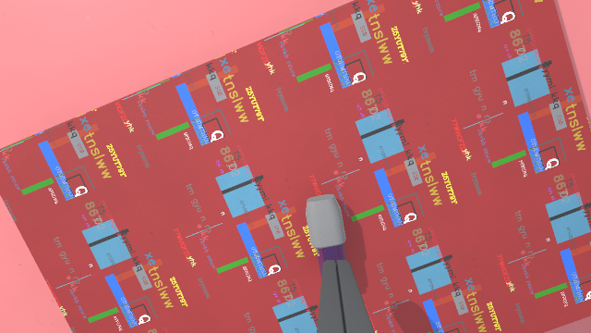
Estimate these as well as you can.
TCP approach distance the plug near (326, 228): 0.7 inches
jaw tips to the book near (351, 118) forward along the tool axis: 1.9 inches
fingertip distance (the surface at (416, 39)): 3.8 inches
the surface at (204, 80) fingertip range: 3.6 inches
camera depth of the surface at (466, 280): 6.5 inches
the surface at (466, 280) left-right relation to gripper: right
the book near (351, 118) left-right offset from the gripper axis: right: 0.4 inches
